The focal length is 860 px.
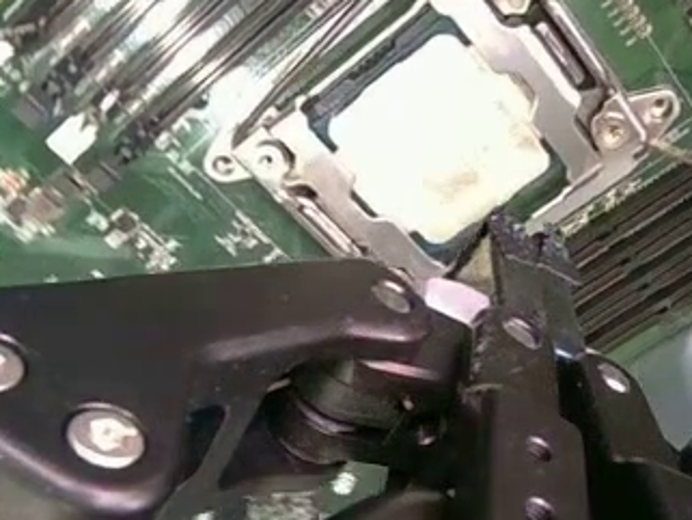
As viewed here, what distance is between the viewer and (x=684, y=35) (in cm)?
19.5

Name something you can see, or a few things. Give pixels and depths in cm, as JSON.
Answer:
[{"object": "chip", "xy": [425, 132], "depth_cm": 20.4}, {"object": "silvery cover", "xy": [527, 50], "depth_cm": 19.3}]

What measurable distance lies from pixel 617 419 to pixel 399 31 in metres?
0.115

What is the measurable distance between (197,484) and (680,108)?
158mm

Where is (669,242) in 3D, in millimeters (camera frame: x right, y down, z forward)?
(85, -5, 219)

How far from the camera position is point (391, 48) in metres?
0.198

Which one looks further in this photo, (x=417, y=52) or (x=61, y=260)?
(x=61, y=260)

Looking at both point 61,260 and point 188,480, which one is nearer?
point 188,480

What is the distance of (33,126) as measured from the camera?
0.221m

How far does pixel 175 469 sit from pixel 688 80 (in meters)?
0.171

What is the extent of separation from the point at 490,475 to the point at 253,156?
144mm

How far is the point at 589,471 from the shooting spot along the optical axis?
10.5cm

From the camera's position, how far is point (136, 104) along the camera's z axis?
212 millimetres

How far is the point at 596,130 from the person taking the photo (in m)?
0.202

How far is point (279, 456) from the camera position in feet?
0.351

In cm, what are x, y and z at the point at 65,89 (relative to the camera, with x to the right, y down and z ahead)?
(-6.2, -3.8, 20.4)

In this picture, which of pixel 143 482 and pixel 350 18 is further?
pixel 350 18

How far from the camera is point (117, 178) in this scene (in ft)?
0.740
